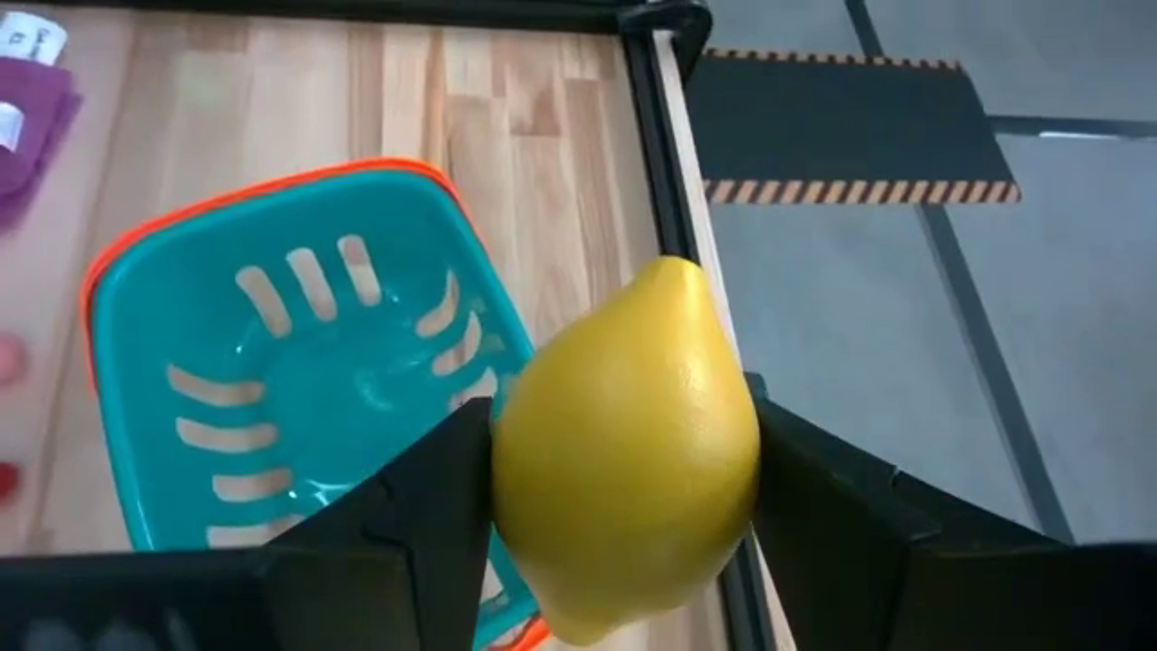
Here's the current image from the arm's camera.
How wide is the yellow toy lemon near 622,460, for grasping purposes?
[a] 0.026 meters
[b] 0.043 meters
[b]
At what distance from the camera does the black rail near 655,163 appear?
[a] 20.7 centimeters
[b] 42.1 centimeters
[b]
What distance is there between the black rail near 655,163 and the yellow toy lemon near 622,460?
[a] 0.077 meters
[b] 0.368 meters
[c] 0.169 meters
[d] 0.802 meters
[b]
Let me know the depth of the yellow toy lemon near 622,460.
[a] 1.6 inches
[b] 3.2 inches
[b]
